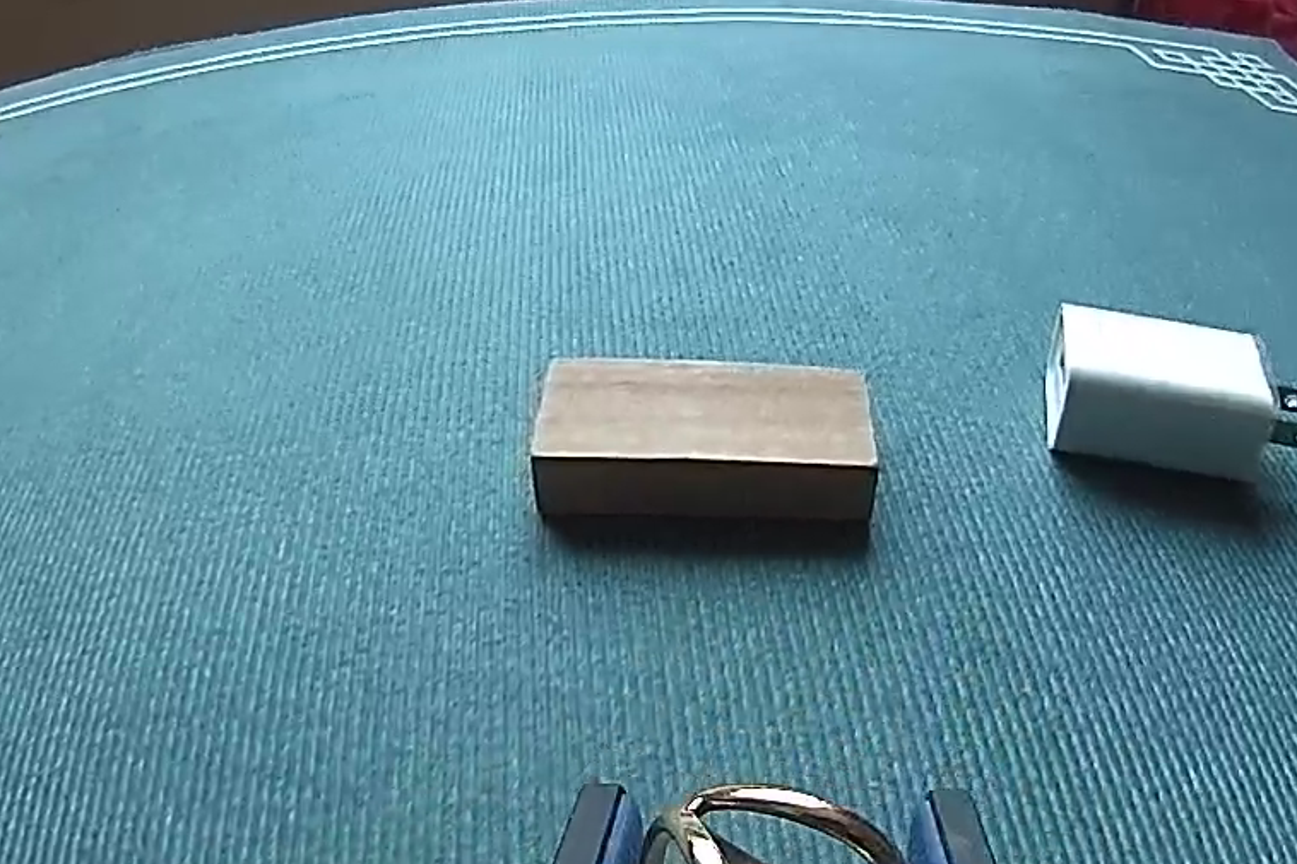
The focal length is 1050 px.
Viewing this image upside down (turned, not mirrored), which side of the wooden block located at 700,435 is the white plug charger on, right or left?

left

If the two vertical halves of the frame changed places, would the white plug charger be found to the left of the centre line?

yes

